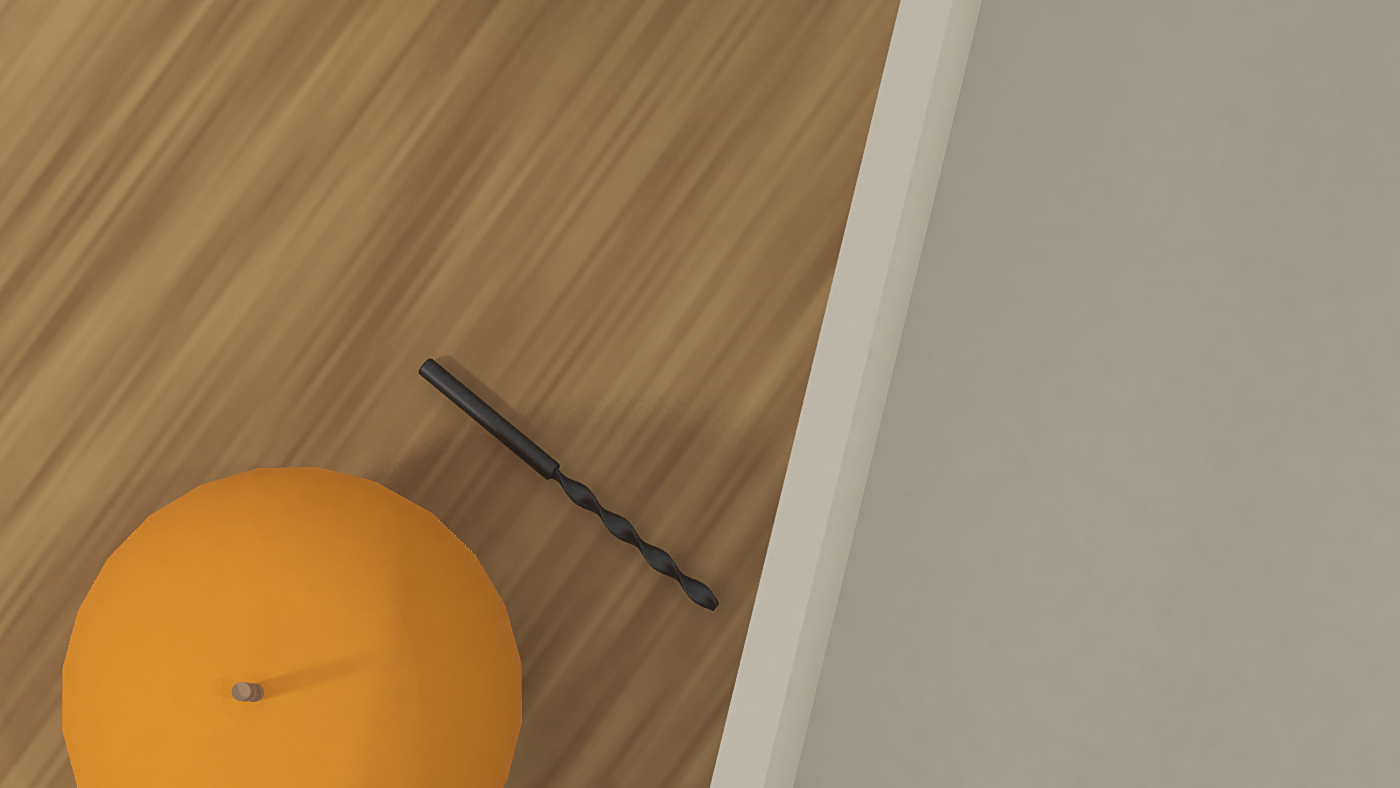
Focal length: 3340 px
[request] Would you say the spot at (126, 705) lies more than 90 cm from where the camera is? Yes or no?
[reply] No
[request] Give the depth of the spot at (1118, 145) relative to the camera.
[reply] ~51.0 cm
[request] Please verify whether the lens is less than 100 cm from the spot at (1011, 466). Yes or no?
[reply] Yes
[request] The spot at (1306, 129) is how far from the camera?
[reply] ~50.8 cm
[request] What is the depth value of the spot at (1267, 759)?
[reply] ~49.9 cm
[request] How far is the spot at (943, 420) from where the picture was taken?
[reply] ~50.7 cm
